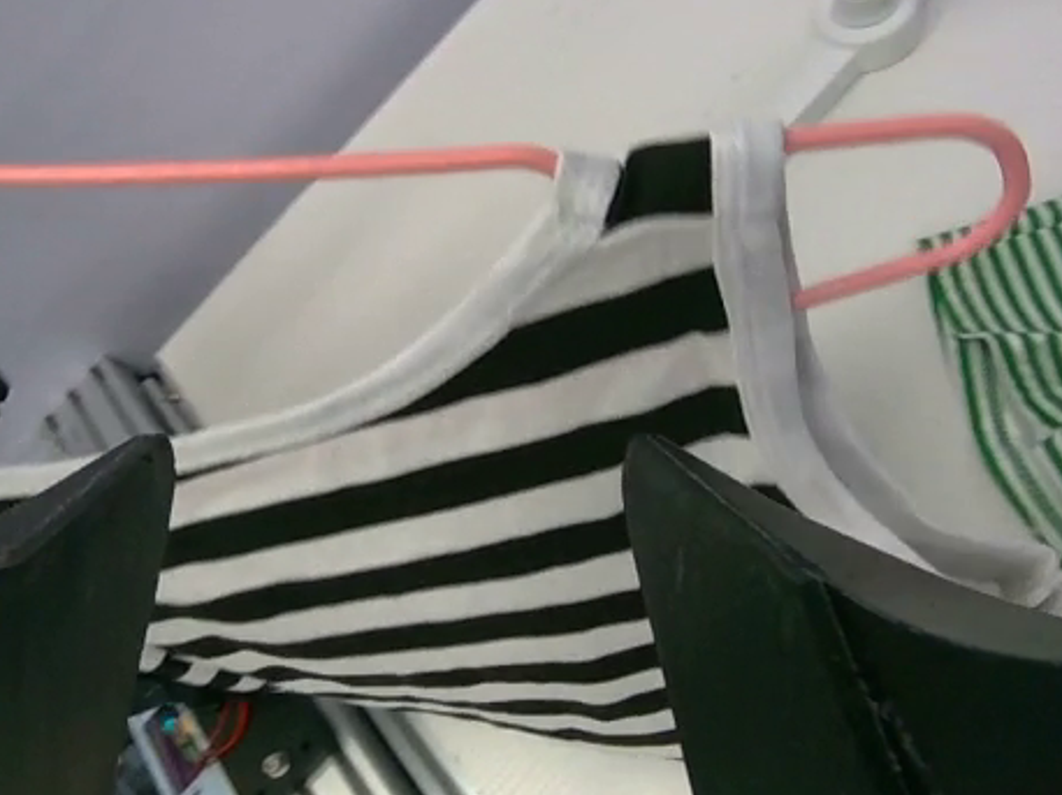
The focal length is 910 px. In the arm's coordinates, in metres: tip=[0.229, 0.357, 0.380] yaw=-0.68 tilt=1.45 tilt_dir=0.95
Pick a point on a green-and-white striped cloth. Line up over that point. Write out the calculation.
Green-and-white striped cloth: at (1037, 314)
Going straight down, the gripper lands at: (780, 747)
Offset right in the picture: about 0.163 m
Offset up in the picture: about 0.182 m
Picture right, in the arm's axes = (cos(yaw), sin(yaw)) = (cos(-0.68), sin(-0.68)) = (0.778, -0.629)
Picture up, in the arm's axes = (-sin(yaw), cos(yaw)) = (0.629, 0.778)
Move = offset right * picture right + offset up * picture up = 0.163 * (0.778, -0.629) + 0.182 * (0.629, 0.778) = (0.241, 0.039) m
Goal = tip + move = (0.229, 0.357) + (0.241, 0.039) = (0.470, 0.396) m
Length of the move = sqrt(0.241^2 + 0.039^2) = 0.244 m
Lined up before moving (within 0.02 m)? 0.244 >= 0.02, so no
